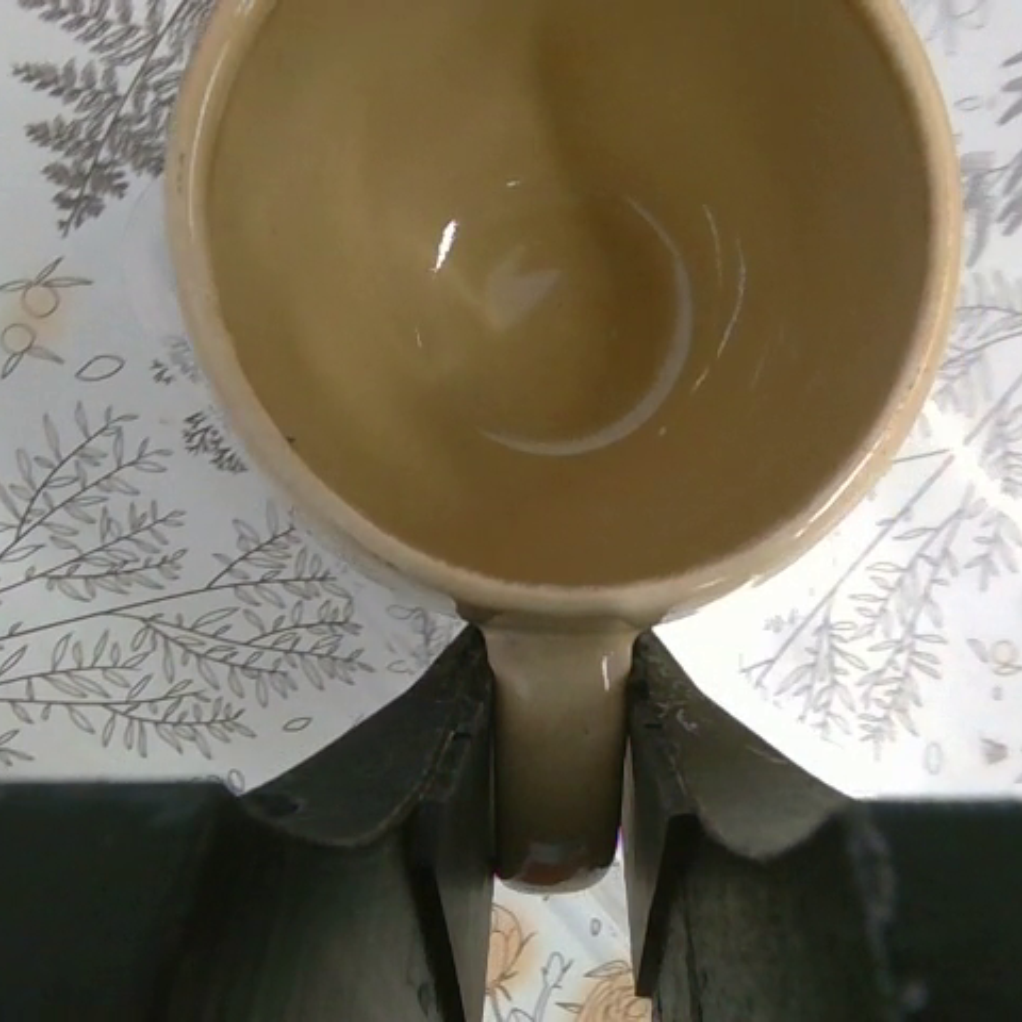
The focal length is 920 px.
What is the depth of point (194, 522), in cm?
19.0
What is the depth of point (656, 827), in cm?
7.4
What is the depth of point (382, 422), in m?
0.132
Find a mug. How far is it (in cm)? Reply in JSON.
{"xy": [565, 224], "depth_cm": 15.9}
